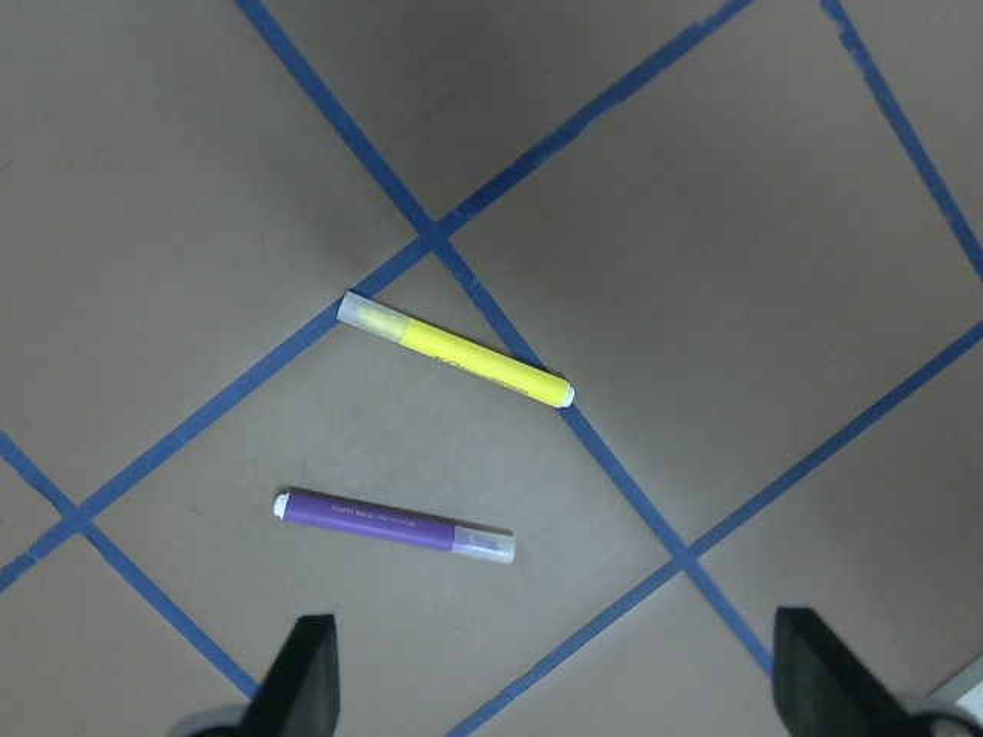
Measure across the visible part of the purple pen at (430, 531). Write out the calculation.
Actual size ≈ 13.3 cm
Opposite edges: (276, 502), (514, 548)
Apparent size = √((514 − 276)² + (548 − 502)²) = 242 px
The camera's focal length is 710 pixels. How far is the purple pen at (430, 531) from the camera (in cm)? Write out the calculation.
Depth = focal length × actual size ÷ apparent size = 710 × 13.3 ÷ 242 = 39.0 cm
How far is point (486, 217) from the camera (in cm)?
37.3
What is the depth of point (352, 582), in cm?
40.2
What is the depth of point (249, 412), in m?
0.38
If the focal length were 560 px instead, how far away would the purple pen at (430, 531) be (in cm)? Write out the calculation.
Depth = focal length × actual size ÷ apparent size = 560 × 13.3 ÷ 242 = 30.8 cm
